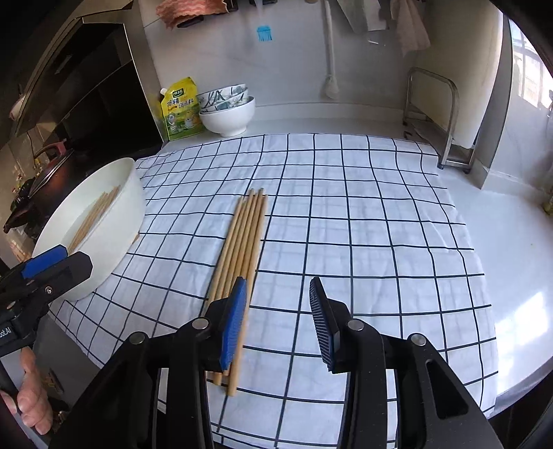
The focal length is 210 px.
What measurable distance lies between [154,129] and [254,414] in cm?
65.2

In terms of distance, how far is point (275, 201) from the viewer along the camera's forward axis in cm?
27.7

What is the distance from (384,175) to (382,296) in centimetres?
19.6

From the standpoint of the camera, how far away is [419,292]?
167 millimetres

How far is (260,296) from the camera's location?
0.193m

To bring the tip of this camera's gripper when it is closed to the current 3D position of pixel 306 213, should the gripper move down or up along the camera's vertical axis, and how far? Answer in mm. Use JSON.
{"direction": "up", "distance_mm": 63}

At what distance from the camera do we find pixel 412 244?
201mm

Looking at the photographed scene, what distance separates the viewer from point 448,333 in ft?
0.434

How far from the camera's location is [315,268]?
20.5cm

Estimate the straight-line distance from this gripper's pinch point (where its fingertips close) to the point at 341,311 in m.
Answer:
0.051

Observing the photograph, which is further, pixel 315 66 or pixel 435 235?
pixel 315 66

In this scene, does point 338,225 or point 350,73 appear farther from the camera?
point 350,73

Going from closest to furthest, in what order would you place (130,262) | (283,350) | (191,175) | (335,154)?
(283,350), (130,262), (335,154), (191,175)

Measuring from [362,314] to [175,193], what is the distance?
32.8 cm

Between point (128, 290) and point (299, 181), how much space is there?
275 mm

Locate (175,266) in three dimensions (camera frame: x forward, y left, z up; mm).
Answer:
(226, 119, -36)

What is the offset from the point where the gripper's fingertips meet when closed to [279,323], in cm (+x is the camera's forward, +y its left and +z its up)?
(4.4, 0.0, -4.0)

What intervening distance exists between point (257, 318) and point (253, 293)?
26mm

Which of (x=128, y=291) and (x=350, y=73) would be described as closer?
(x=128, y=291)

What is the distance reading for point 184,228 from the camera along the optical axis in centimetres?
26.5

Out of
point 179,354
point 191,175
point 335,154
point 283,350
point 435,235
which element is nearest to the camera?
point 179,354

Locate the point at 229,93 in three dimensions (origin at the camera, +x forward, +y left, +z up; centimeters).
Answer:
(35.6, 9.8, 29.1)

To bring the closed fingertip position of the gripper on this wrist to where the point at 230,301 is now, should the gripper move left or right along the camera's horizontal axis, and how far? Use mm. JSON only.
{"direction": "left", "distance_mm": 22}

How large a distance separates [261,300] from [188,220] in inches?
6.20

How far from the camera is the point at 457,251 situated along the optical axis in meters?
0.182

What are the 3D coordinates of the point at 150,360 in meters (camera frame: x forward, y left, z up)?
(0.060, 0.049, -0.047)

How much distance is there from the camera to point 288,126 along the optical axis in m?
0.452
